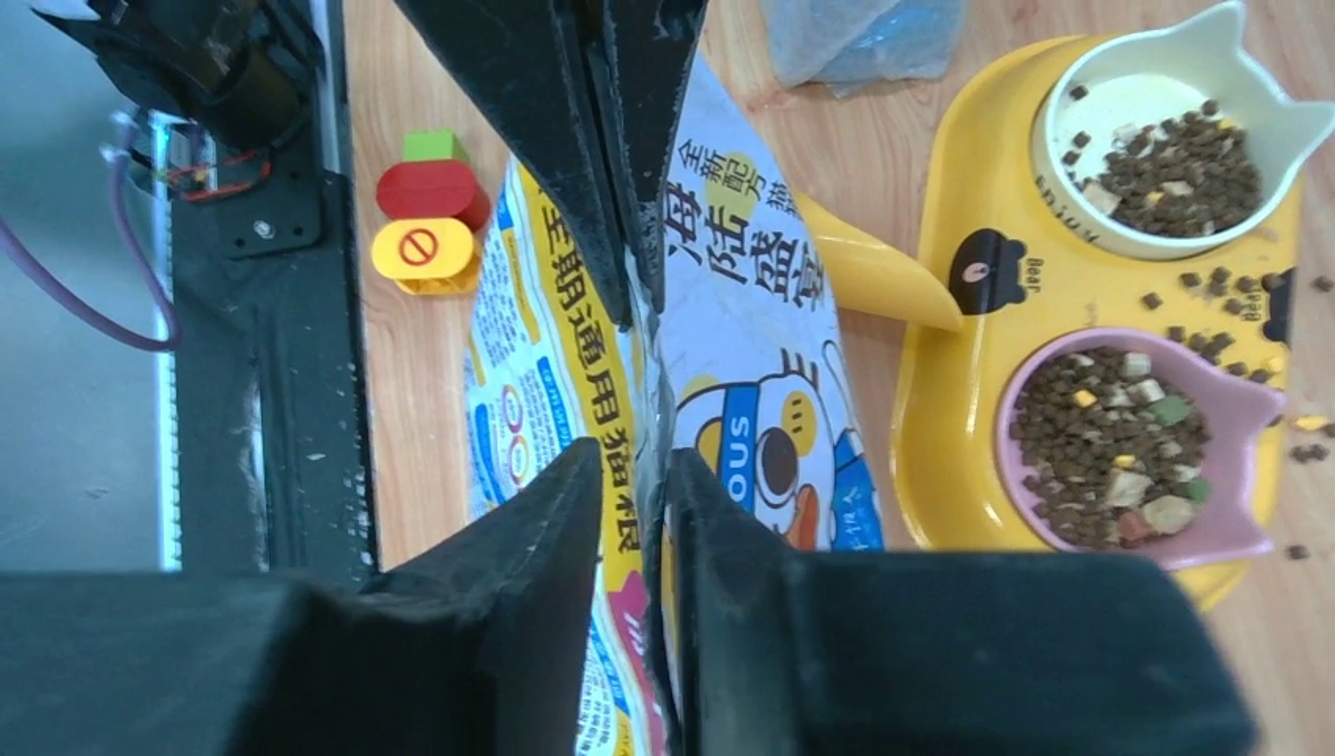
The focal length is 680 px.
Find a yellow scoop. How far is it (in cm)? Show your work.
Location: (882, 284)
Edges: (849, 307), (886, 245)
Size in pixels = sqrt((886 - 849)^2 + (307 - 245)^2) = 72 px
True size: about 4.0 cm
Depth = focal length * true size / size in pixels = 680 * 4.0 / 72 = 37.8 cm
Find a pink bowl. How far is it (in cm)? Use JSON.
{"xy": [1239, 405], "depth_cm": 34.0}
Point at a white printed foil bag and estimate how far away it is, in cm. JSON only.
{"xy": [558, 370], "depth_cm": 20.7}
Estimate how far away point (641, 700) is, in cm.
18.5
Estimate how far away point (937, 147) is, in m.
0.432
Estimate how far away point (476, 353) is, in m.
0.261
